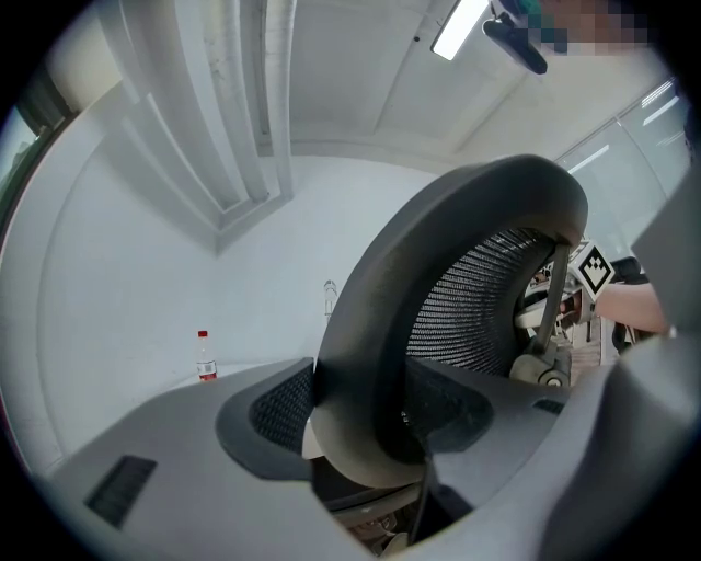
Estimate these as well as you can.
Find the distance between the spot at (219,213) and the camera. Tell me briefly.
The spot at (219,213) is at a depth of 3.1 feet.
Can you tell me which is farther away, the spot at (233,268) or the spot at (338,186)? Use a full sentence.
Of the spot at (233,268) and the spot at (338,186), the camera is farther from the spot at (338,186).
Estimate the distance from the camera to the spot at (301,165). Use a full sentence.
From the look of it, the spot at (301,165) is 4.1 feet from the camera.
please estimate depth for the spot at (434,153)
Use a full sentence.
The image puts the spot at (434,153) at a depth of 6.5 feet.
